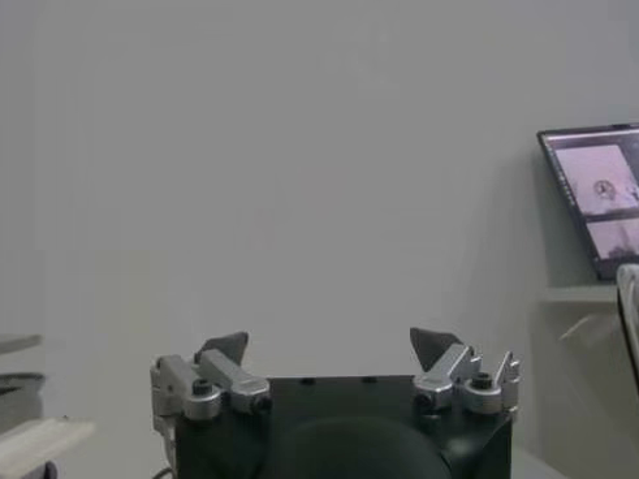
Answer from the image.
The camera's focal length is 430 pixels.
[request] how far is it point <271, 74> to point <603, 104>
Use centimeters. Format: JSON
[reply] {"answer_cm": 53.9}
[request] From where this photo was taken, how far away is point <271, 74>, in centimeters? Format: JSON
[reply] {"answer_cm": 65.9}
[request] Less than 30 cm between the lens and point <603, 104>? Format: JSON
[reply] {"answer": false}
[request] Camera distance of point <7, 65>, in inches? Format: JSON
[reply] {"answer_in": 24.8}
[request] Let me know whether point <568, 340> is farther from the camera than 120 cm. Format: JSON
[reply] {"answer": false}
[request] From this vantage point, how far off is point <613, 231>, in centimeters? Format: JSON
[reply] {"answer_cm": 59.4}
